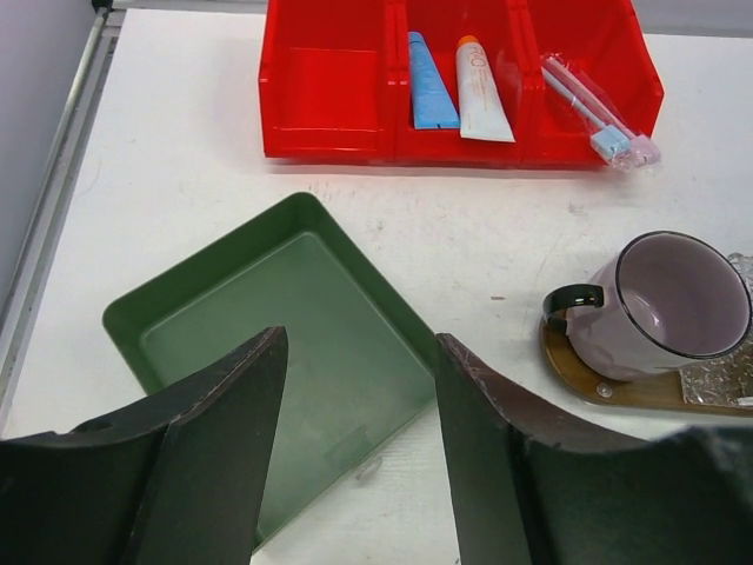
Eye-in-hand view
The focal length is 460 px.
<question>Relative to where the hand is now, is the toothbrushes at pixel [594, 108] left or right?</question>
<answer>right</answer>
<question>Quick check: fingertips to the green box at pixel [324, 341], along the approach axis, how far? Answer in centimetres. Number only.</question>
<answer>12.7</answer>
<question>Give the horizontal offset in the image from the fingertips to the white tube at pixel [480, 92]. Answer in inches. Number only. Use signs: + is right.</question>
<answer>4.0</answer>
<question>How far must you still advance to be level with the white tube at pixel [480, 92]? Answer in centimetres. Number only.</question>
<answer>34.5</answer>
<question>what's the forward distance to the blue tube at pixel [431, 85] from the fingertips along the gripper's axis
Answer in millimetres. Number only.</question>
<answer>356</answer>
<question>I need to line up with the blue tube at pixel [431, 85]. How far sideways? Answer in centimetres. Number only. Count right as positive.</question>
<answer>5.5</answer>
